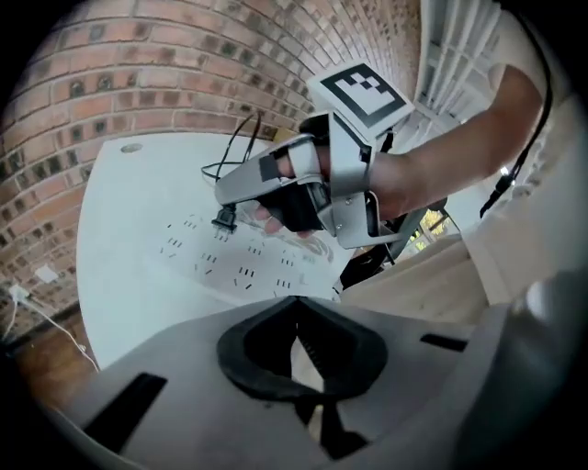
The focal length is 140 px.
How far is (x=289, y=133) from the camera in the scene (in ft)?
1.906

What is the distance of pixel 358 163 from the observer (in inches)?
3.78

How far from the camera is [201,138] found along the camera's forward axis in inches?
13.58

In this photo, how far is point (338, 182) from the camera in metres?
0.103

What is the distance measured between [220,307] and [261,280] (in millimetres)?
59

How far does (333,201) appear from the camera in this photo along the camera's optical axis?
0.114 meters

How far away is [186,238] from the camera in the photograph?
0.514 feet

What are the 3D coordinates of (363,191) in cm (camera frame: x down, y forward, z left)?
(-3.3, 10.6, -5.7)

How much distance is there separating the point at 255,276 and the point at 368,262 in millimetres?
682

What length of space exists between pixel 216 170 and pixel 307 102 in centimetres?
63.0

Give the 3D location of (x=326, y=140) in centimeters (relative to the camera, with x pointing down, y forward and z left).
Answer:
(-7.8, 10.5, -2.7)

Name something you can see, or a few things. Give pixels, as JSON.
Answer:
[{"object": "plug", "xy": [224, 220]}]

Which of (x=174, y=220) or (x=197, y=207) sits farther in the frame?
(x=197, y=207)

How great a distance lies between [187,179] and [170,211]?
91 mm

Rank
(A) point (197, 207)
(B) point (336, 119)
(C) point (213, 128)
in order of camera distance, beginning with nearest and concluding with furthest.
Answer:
(B) point (336, 119), (A) point (197, 207), (C) point (213, 128)

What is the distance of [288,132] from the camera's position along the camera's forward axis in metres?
0.582

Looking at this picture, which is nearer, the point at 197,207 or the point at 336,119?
the point at 336,119

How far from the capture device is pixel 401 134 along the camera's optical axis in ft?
7.532
